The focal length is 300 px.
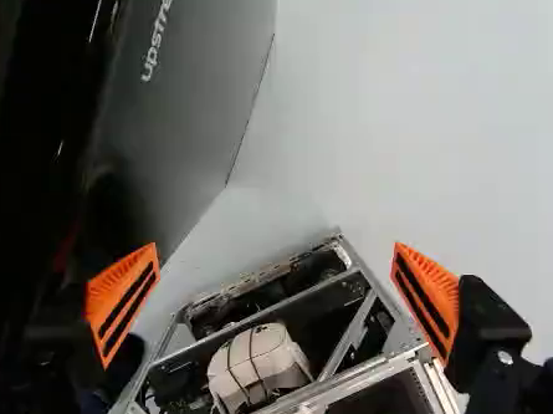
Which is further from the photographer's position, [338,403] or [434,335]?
[338,403]

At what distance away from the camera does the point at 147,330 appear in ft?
3.280

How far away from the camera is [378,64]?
0.823 metres

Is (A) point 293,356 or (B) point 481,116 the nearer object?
(A) point 293,356

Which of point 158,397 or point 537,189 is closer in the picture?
point 158,397

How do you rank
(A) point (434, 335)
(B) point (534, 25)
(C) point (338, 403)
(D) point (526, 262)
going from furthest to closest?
(D) point (526, 262) → (B) point (534, 25) → (C) point (338, 403) → (A) point (434, 335)

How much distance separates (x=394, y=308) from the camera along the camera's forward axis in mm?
488

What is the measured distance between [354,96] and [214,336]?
721 mm

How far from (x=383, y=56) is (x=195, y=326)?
37.19 inches

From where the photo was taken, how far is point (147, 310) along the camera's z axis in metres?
0.984

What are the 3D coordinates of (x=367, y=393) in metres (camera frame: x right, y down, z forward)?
(0.134, 0.276, 0.464)

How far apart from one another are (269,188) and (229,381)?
1.708 ft

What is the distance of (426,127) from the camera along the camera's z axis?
86.8cm

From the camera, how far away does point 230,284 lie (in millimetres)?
925

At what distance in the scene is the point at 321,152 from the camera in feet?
2.890

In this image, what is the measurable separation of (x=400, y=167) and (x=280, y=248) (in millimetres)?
443

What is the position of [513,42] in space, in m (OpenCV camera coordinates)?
(0.679, -0.470, 0.817)

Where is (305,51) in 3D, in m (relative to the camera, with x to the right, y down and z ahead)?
(0.080, -0.440, 0.813)

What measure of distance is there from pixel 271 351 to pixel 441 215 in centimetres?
69.1

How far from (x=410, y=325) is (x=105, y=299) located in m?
0.428

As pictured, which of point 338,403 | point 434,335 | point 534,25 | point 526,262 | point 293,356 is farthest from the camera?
point 526,262

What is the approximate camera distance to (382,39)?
80.8cm

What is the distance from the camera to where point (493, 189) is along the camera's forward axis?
0.913 meters
